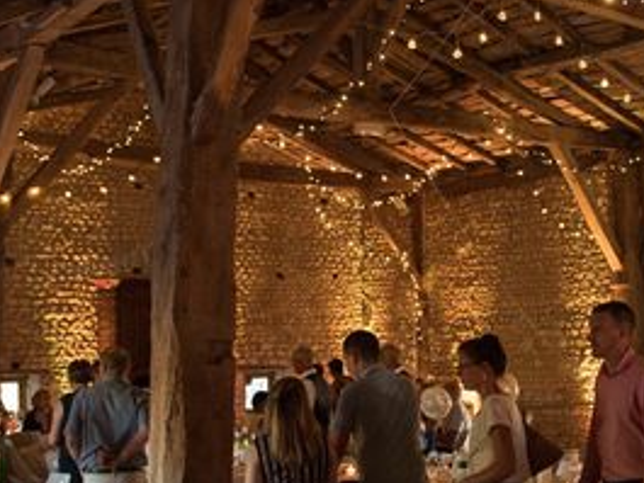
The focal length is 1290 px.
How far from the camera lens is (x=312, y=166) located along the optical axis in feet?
59.4

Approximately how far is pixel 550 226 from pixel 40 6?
8.52 metres

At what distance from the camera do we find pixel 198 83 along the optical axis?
658 cm

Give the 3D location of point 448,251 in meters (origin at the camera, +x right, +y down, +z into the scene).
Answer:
(1.74, 0.13, 17.72)

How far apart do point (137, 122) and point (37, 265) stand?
7.12 feet

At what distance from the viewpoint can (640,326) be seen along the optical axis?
1481 cm

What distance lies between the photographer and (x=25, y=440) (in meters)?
11.5

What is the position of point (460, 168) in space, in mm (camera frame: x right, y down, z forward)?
(1880, -991, 17454)

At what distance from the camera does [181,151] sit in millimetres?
6541

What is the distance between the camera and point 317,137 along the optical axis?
17686 mm

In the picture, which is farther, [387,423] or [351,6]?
[351,6]

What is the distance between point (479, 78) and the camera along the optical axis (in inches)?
555

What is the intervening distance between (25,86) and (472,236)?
27.0ft

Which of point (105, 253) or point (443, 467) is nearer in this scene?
point (443, 467)

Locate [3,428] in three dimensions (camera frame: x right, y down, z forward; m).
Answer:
(-2.75, 1.64, 11.60)

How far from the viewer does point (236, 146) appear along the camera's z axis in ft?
21.8

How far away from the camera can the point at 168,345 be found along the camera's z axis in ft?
20.8

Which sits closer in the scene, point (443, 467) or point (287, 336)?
point (443, 467)

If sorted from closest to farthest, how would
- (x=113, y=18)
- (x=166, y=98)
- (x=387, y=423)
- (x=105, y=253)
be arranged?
(x=387, y=423) → (x=166, y=98) → (x=113, y=18) → (x=105, y=253)

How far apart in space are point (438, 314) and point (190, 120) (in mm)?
11629

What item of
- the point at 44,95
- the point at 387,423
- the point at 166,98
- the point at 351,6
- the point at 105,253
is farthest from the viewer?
the point at 105,253

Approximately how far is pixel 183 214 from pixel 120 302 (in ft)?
33.6

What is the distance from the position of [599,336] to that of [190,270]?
7.15ft
